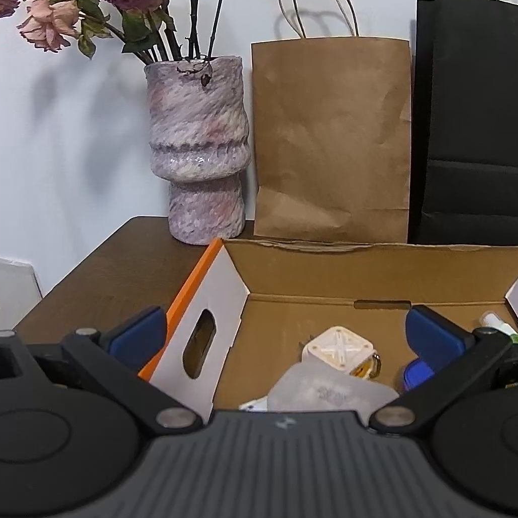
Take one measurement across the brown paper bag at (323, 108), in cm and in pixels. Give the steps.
Real size: about 20.7 cm
Edge pixels: (253, 108), (410, 108)
Apparent size = 410 - 253 = 157 px
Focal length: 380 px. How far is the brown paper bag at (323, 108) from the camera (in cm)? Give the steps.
Depth = focal length * real size / apparent size = 380 * 20.7 / 157 = 50.1 cm
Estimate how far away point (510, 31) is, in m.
0.343
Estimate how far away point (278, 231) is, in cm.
51.3
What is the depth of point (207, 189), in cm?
47.3
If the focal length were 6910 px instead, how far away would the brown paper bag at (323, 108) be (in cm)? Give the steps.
Depth = focal length * real size / apparent size = 6910 * 20.7 / 157 = 911.1 cm
